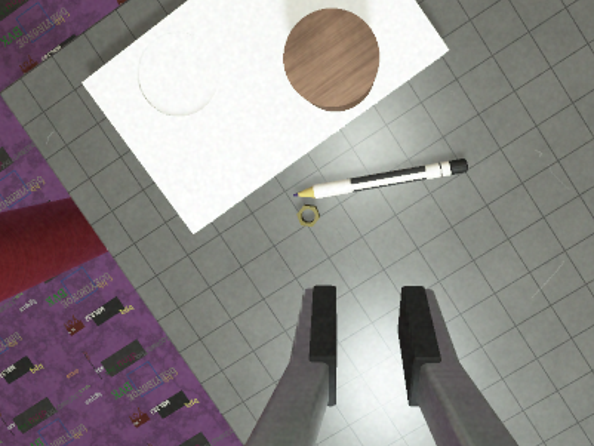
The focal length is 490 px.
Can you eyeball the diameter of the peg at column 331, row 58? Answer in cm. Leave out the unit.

4.8

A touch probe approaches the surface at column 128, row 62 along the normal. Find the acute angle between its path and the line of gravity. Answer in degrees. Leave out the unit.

0

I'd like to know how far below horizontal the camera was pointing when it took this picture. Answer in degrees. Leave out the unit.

78

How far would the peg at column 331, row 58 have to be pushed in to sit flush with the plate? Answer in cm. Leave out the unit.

5.0

